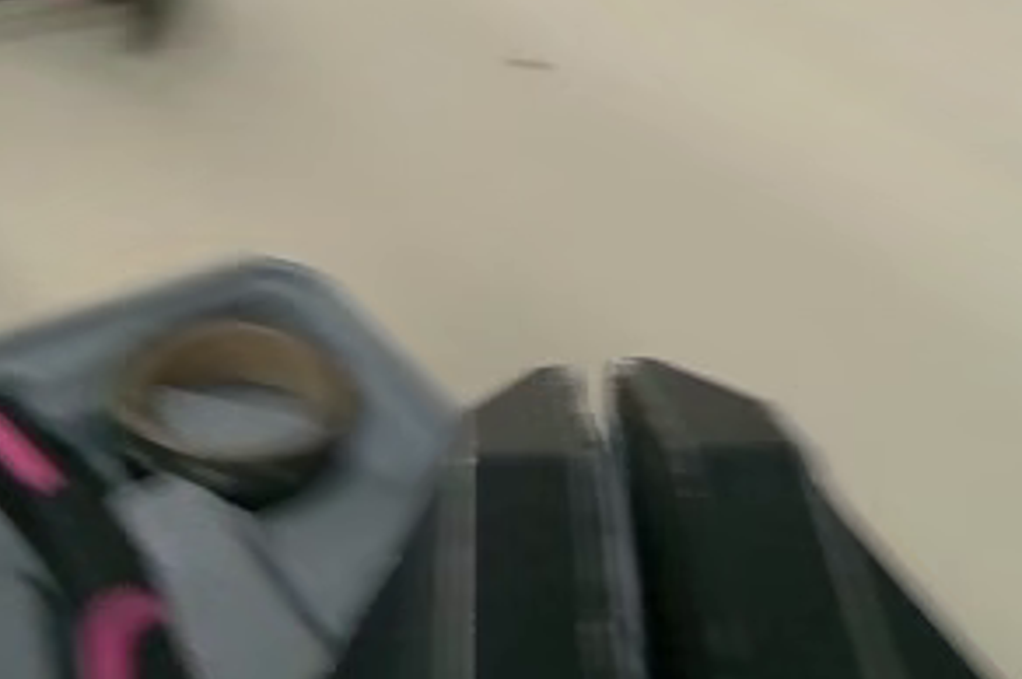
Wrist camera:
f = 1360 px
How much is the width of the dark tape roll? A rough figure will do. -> 4 cm
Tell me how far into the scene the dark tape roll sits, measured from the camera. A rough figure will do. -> 24 cm
